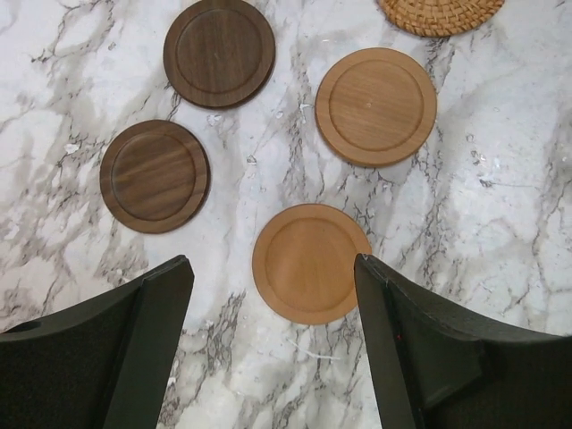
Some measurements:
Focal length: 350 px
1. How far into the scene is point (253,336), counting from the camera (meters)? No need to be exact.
0.27 m
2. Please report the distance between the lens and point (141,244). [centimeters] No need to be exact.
28 cm
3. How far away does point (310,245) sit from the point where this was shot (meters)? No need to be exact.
0.26 m
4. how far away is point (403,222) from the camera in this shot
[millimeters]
263 mm
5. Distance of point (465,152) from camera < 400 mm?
yes
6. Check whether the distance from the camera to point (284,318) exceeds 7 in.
yes
